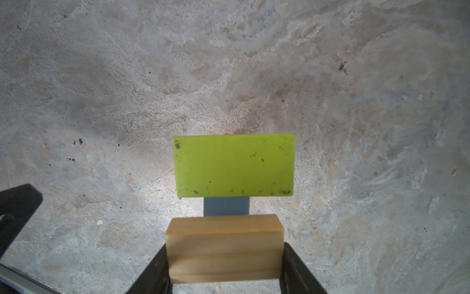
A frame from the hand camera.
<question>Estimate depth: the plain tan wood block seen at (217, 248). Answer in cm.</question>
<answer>Its depth is about 8.2 centimetres.</answer>
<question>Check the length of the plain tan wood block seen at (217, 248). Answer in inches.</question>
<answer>Roughly 2.3 inches at its longest.</answer>
